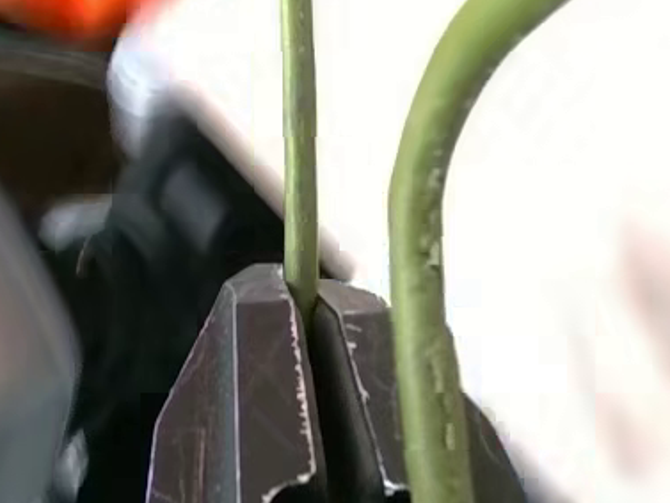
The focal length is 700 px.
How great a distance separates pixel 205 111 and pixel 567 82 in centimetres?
10.4

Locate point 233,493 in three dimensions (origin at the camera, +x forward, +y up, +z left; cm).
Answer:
(5.6, -2.0, 0.8)

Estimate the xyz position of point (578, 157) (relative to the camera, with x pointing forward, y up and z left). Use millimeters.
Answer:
(123, 16, -40)

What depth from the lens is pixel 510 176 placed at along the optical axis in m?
0.134

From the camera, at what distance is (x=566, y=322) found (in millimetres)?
133

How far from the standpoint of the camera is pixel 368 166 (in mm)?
157

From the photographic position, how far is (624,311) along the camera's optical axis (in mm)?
125

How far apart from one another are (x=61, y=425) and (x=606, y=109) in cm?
22.7

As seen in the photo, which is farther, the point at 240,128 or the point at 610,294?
the point at 240,128

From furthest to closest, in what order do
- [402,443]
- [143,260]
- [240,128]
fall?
[143,260] > [240,128] > [402,443]

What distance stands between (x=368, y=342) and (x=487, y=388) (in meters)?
0.086

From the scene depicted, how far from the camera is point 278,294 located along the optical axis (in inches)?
3.02

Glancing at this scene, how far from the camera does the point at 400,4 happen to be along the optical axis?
0.141 metres

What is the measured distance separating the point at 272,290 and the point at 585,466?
0.291 ft

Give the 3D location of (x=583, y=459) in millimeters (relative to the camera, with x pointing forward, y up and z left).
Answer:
(138, -39, -46)

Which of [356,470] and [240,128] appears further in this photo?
[240,128]

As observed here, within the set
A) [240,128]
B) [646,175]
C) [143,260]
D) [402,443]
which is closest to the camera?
[402,443]

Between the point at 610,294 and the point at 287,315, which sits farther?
the point at 610,294

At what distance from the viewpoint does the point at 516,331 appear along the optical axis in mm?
141

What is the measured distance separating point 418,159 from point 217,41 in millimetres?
140

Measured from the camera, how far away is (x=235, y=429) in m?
0.060

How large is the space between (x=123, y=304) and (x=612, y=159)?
0.231m

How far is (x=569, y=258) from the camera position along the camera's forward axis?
130mm
